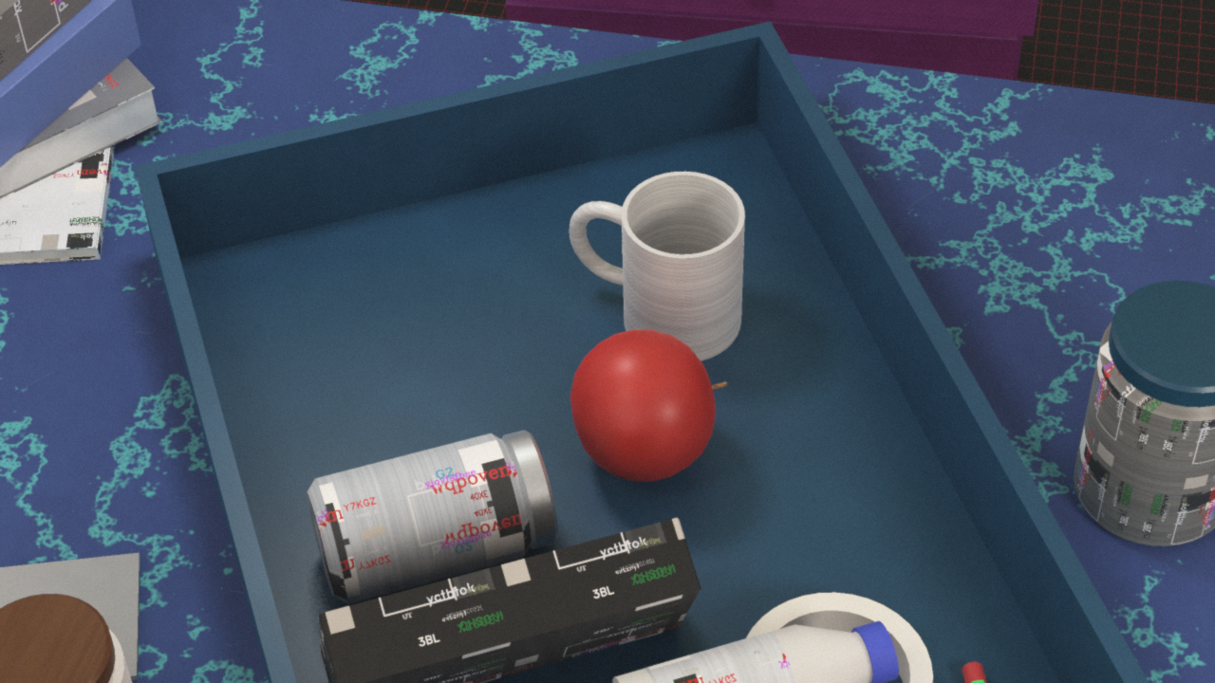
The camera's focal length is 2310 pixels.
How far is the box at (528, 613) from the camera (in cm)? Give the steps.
Physical size ~ 18.7 cm
Endpoints: (325, 668), (694, 569)
Size in pixels = sqrt((694 - 325)**2 + (668 - 569)**2) = 382 px
Distance = focal length * physical size / size in pixels = 2310 * 18.7 / 382 = 113.1 cm
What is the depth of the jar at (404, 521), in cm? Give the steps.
Physical size ~ 12.4 cm
Endpoints: (318, 545), (548, 483)
Size in pixels = sqrt((548 - 318)**2 + (545 - 483)**2) = 238 px
Distance = focal length * physical size / size in pixels = 2310 * 12.4 / 238 = 120.4 cm
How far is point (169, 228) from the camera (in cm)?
132.6
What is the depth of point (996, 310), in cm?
137.1
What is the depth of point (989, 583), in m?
1.235
